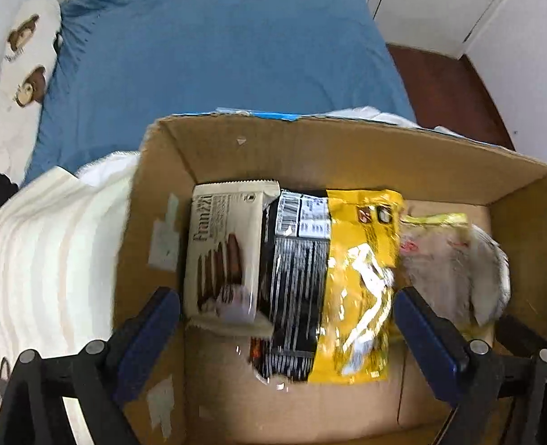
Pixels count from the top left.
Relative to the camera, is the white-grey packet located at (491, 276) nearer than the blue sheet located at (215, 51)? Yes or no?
Yes
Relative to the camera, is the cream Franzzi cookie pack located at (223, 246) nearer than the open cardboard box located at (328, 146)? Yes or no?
No
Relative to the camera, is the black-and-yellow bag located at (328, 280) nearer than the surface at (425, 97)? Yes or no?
Yes
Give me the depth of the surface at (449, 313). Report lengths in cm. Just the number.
17.8
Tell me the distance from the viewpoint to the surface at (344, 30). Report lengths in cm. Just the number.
71.0
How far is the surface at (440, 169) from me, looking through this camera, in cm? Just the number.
17.9
